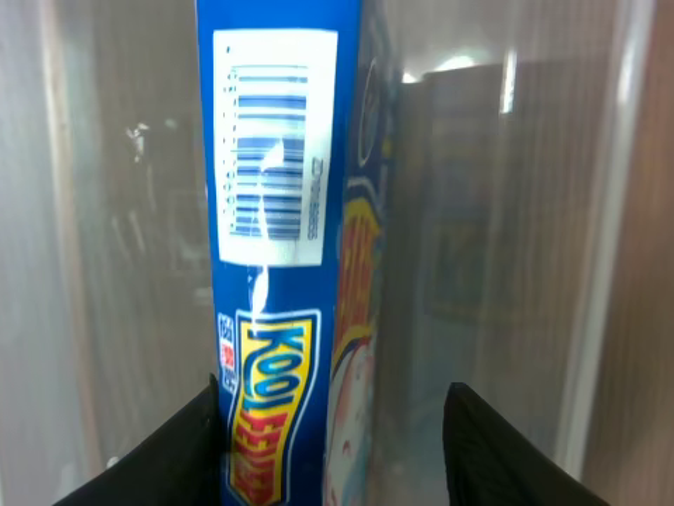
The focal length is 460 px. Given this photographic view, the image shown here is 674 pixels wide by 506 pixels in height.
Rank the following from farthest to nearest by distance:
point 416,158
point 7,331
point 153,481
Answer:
point 416,158, point 7,331, point 153,481

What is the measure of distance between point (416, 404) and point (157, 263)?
129 millimetres

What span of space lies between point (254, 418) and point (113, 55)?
127mm

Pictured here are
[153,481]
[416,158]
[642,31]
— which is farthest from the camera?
[642,31]

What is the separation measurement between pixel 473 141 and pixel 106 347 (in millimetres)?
164

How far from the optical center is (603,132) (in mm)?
210

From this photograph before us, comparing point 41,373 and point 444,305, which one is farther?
point 444,305

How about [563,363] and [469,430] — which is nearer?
[469,430]

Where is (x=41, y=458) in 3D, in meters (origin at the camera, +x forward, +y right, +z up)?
(0.163, -0.106, -0.074)

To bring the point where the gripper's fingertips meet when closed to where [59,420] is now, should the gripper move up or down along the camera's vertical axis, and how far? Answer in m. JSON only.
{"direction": "down", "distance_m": 0.026}

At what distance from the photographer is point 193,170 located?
0.519 feet

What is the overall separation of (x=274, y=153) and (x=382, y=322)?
137 mm

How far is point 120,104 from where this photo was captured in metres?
0.147

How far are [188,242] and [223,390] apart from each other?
9.5 cm

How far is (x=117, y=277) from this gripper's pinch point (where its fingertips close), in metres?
0.102

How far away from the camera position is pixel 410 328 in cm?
20.0

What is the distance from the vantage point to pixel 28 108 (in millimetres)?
140

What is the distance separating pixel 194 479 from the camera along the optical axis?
0.077m

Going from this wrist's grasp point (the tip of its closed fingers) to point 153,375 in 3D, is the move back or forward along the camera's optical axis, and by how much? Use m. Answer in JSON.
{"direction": "forward", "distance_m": 0.074}

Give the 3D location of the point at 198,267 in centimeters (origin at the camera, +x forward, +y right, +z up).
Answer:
(16.6, -5.0, -0.5)

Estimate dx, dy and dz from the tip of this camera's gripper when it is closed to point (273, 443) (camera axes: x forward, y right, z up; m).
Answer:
(-0.018, -0.011, 0.002)

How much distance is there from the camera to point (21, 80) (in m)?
0.138

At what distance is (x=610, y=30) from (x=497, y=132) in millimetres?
72

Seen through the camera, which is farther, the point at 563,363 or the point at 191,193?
the point at 563,363

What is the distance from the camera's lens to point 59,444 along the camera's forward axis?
0.538 feet

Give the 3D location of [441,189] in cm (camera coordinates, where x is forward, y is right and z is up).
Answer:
(19.0, 4.4, 2.7)

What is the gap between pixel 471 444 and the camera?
0.081m
